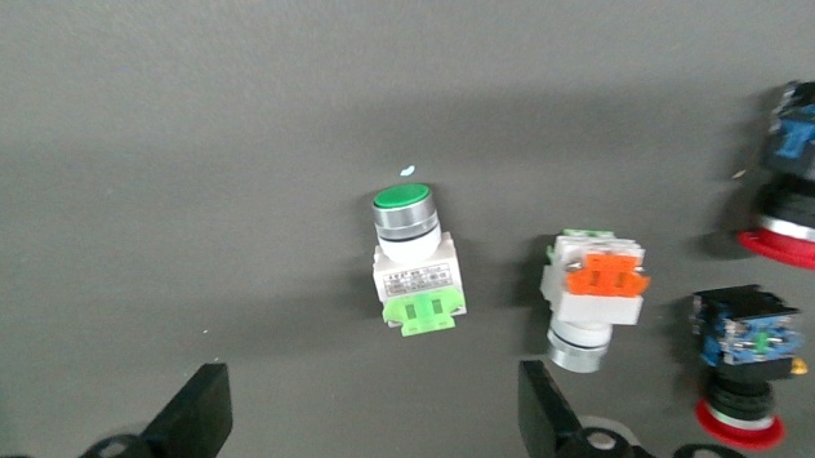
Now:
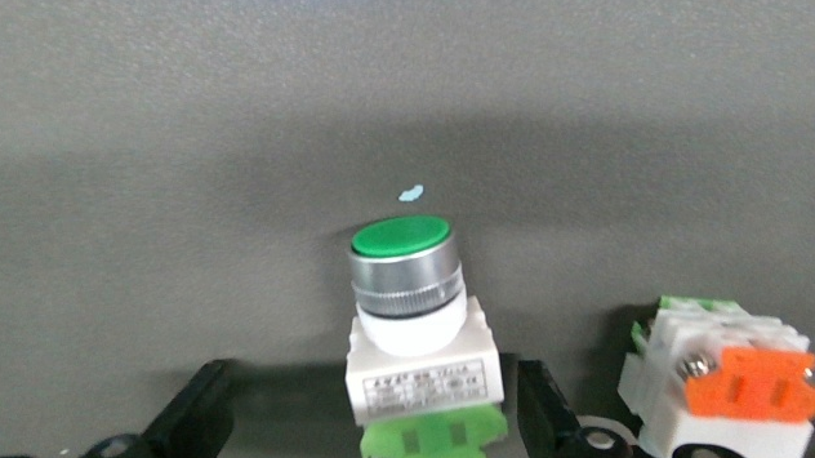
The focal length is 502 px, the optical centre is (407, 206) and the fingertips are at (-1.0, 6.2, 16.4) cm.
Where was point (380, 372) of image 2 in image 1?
[392, 271]
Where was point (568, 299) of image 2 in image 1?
[505, 232]
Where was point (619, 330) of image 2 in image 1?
[539, 251]
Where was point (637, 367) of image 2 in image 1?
[549, 272]
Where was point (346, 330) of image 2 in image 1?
[372, 252]
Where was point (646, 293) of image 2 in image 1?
[555, 227]
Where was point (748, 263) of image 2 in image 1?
[617, 208]
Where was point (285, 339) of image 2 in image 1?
[335, 259]
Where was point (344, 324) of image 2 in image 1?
[371, 249]
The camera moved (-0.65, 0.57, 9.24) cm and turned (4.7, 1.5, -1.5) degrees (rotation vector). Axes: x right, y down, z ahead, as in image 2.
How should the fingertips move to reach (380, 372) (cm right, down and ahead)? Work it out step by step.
In image 1: (392, 271)
Lens distortion: small
Corrected for the turn = (392, 271) rotated by (-4.7, -1.5, 1.5) degrees = (376, 313)
Parallax in y = 313 - 372 = -59 px
Pixels from centre = 313 - 206 = 107 px
Depth = (focal length * move down - pixels from centre * move ahead) / parallax = (502 * 0.57 - 107 * 9.24) / (-59) = (286.14 - 988.68) / (-59) = -702.54 / (-59) = 11.9 cm
Right of the camera = (x - centre x) * depth / focal length = (380 - 407) * 11.9 / 502 = -0.6 cm
Down from the camera = (y - centre y) * depth / focal length = (372 - 206) * 11.9 / 502 = 3.9 cm
Offset = (right, down, depth) - fingertips = (-0.6, 3.9, 11.9) - (-1.0, 6.2, 16.4) = (0.4, -2.3, -4.5) cm
Between the fingers? no
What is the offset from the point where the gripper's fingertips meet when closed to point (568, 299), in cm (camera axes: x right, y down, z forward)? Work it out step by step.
In image 1: (505, 232)
Lens distortion: small
Corrected for the turn = (505, 232) rotated by (-4.7, -1.5, 1.5) degrees = (491, 276)
Parallax in x = 491 - 568 = -77 px
Pixels from centre = 491 - 407 = 84 px
Depth = (focal length * move right - pixels from centre * move ahead) / parallax = (502 * (-0.65) - 84 * 9.24) / (-77) = (-326.3 - 776.16) / (-77) = -1102.46 / (-77) = 14.3 cm
Right of the camera = (x - centre x) * depth / focal length = (568 - 407) * 14.3 / 502 = 4.6 cm
Down from the camera = (y - centre y) * depth / focal length = (299 - 206) * 14.3 / 502 = 2.6 cm
Offset = (right, down, depth) - fingertips = (4.6, 2.6, 14.3) - (-1.0, 6.2, 16.4) = (5.6, -3.6, -2.1) cm
Between the fingers? no
